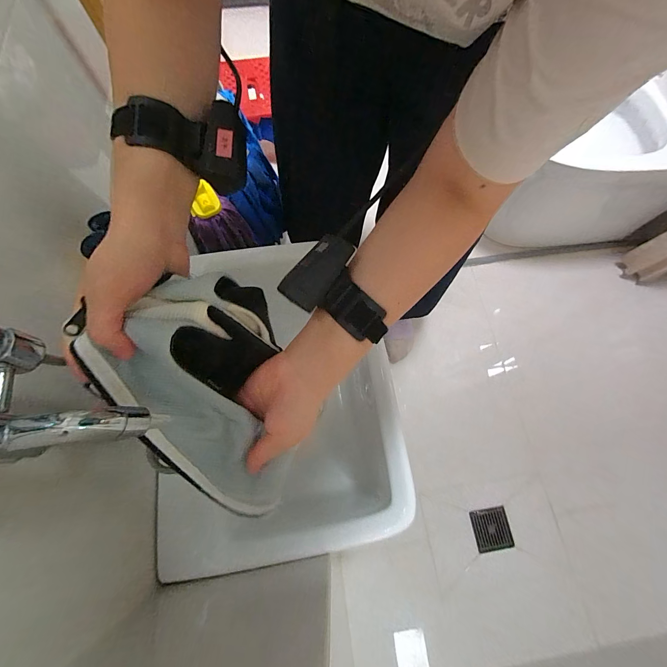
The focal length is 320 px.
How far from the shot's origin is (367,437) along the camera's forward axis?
61.6 centimetres

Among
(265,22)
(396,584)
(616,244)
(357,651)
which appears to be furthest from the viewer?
(616,244)

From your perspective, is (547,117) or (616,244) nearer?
(547,117)

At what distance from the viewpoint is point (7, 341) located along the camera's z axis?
0.19 metres

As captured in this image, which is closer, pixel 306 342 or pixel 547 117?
pixel 547 117

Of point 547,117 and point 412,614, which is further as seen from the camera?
point 412,614

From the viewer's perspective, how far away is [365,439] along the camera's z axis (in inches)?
24.27

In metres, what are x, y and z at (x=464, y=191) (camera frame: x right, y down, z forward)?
(0.098, -0.105, 0.237)

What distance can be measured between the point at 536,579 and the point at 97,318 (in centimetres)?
103.9

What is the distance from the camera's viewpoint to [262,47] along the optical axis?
0.47 m

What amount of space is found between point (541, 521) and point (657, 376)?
23.02 inches

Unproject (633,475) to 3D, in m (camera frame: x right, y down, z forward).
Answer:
(0.836, 0.398, 0.865)

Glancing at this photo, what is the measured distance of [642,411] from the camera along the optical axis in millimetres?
932

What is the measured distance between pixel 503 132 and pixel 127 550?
50.4cm

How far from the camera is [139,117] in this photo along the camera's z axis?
24.2cm

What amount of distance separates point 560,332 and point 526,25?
110.1 cm

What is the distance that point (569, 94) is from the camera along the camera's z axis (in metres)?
0.16

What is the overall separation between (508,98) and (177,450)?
35.6 cm

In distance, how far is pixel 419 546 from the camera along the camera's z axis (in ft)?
2.55

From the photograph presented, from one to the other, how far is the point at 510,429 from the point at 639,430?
0.39 meters

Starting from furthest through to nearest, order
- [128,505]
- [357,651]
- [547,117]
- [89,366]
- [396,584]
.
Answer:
[396,584]
[357,651]
[128,505]
[89,366]
[547,117]

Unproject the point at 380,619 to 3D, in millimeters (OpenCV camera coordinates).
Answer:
(107, 645, 706)

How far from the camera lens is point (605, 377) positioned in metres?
1.00
